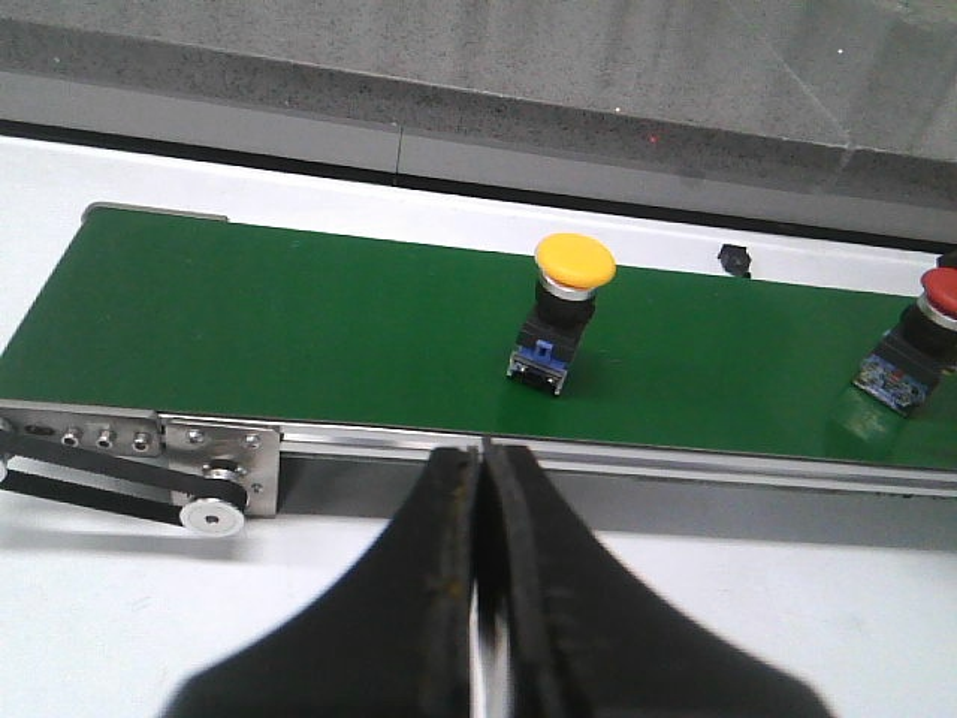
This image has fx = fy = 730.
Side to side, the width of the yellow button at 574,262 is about 3.7 cm.
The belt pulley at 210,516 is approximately 2.7 cm in width.
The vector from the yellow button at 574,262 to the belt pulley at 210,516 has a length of 20.0 cm.
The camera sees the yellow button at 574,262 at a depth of 33.3 cm.
